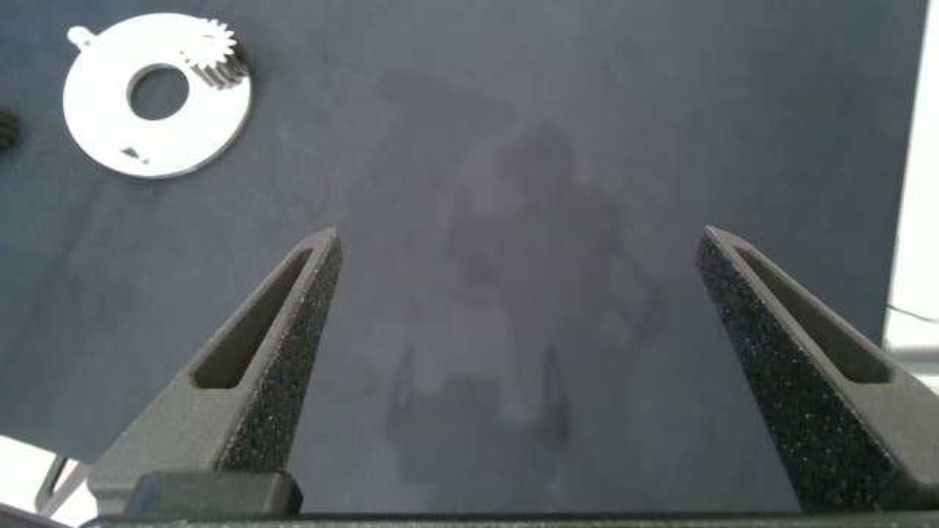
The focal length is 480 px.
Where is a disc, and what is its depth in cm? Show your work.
Pixel: (101, 132)
Edge pixels: (63, 96), (251, 96)
Span in pixels = 251 - 63 = 188 px
Real span: about 14.4 cm
Depth = focal length * real span / span in pixels = 480 * 14.4 / 188 = 36.8 cm
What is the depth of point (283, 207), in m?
0.37
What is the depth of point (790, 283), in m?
0.10
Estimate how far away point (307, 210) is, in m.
0.37
